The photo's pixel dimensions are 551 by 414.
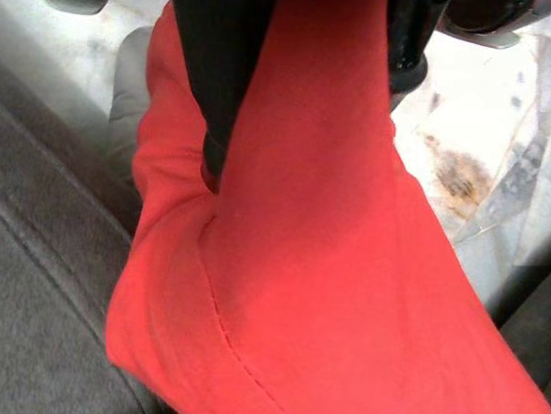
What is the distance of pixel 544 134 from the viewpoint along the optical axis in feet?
2.704

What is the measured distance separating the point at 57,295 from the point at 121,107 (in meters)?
0.308

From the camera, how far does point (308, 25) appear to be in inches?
1.91

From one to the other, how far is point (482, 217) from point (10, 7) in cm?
90.8

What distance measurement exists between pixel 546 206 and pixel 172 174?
1.048m

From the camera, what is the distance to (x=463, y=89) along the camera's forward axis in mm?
704

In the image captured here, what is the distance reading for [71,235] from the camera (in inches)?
5.73

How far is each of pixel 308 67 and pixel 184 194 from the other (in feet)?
0.212

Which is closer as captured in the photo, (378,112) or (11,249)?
(378,112)

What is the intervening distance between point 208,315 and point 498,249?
96.6 centimetres

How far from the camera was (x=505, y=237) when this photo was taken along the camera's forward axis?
2.789ft

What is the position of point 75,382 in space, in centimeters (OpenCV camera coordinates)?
(-7.1, 6.3, 12.8)

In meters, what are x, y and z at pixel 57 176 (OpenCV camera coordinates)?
(-0.099, -0.014, 0.162)

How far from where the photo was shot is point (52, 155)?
170mm

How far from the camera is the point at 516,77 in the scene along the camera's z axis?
0.753 metres

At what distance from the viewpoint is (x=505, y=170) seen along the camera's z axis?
80.1 centimetres

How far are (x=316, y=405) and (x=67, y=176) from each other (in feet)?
0.517

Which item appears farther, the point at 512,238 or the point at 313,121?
the point at 512,238

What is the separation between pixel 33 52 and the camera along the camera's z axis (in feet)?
1.422

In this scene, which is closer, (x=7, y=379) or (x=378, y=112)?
(x=378, y=112)

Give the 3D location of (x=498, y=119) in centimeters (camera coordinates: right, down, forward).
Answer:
(48.2, -19.0, 75.9)

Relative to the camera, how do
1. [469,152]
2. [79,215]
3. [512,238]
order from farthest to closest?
[512,238], [469,152], [79,215]

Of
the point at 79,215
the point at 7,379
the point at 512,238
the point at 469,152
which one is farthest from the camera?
the point at 512,238
